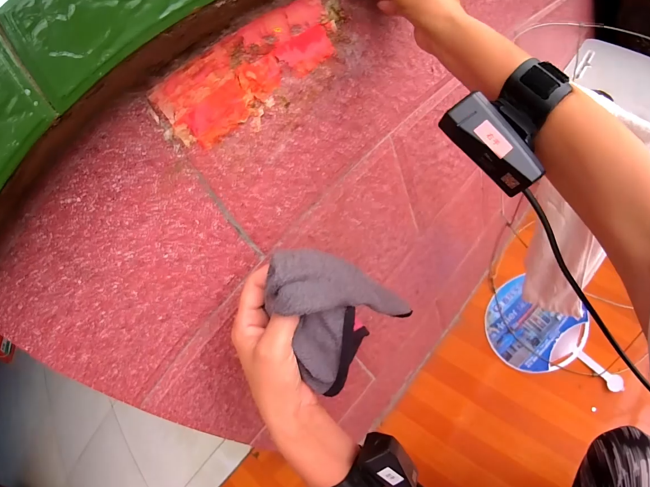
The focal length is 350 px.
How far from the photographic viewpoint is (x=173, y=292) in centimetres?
26.6

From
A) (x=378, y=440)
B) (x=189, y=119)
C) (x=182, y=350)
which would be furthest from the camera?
(x=182, y=350)

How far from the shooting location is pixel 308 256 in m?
0.24

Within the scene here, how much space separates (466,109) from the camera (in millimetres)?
189

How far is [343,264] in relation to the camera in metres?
0.26

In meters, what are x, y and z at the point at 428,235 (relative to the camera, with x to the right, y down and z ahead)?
(0.162, -0.014, 0.531)

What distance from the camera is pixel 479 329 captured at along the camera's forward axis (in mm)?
735

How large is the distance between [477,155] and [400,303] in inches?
6.26

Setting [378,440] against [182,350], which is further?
[182,350]

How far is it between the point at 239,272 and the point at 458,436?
593 millimetres

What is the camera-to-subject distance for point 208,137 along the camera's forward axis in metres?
0.24

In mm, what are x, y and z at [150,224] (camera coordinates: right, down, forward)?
(-130, -16, 233)

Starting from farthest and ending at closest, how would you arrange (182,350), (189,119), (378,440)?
(182,350), (378,440), (189,119)

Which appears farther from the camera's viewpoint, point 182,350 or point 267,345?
point 182,350

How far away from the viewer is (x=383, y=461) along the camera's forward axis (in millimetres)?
232

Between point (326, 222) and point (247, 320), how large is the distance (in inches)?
5.87

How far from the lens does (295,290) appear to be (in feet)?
0.74

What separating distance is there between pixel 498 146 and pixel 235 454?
887 mm

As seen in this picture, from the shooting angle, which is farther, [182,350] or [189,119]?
[182,350]

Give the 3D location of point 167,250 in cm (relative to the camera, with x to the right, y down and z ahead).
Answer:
(-12.4, 0.3, 25.0)

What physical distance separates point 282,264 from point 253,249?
0.09 meters

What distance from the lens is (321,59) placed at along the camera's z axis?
0.900 feet

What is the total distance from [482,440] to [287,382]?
1.893ft
